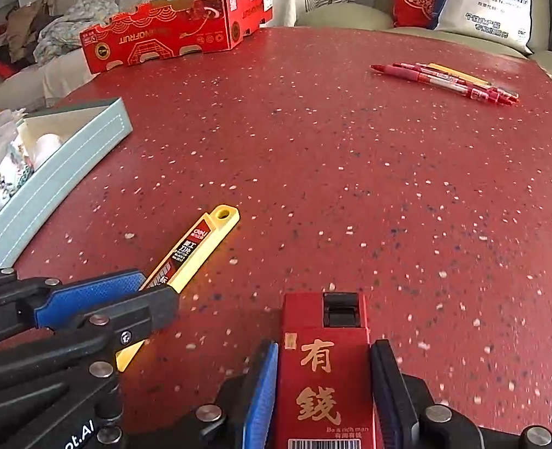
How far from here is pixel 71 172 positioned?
23.0 centimetres

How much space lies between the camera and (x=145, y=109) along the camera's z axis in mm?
327

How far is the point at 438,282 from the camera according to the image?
0.14 meters

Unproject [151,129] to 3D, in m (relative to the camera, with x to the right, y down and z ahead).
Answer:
(-0.116, -0.088, 0.288)

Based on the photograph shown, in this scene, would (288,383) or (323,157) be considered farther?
(323,157)

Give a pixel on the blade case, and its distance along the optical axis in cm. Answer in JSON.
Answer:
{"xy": [207, 231], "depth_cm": 17.4}

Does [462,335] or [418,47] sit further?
[418,47]

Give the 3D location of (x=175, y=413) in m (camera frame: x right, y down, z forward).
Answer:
(-0.042, 0.072, 0.113)

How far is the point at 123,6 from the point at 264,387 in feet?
7.40

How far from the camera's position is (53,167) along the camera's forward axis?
211mm

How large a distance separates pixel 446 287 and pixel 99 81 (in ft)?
1.87

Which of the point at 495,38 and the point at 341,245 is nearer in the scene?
the point at 341,245

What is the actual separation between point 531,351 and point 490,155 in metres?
0.16

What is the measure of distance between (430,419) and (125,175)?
24.4 cm

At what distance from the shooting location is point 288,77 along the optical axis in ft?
1.11

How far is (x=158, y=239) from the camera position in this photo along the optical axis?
0.600 ft

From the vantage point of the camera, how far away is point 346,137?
0.776 feet

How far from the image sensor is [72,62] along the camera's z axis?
53.52 inches
